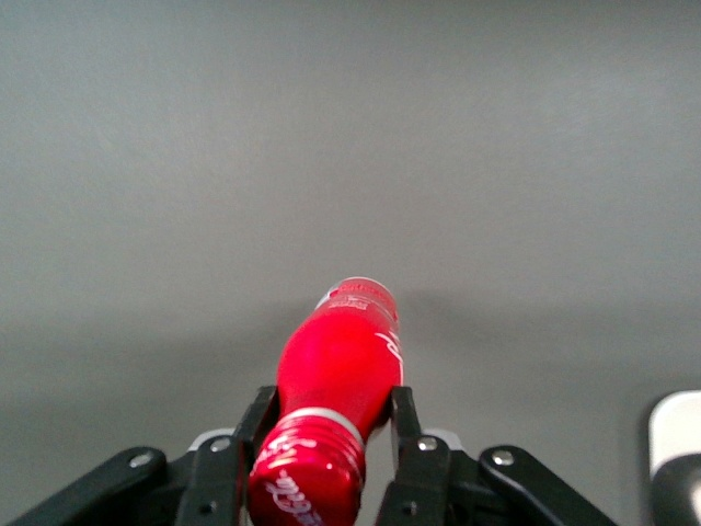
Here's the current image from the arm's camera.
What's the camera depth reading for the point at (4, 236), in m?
I'd estimate 0.346 m.

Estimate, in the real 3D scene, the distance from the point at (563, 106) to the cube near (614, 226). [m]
I can't spot any cube.

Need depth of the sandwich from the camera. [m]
There isn't a sandwich in this view.

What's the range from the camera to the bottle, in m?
0.151 m from the camera.

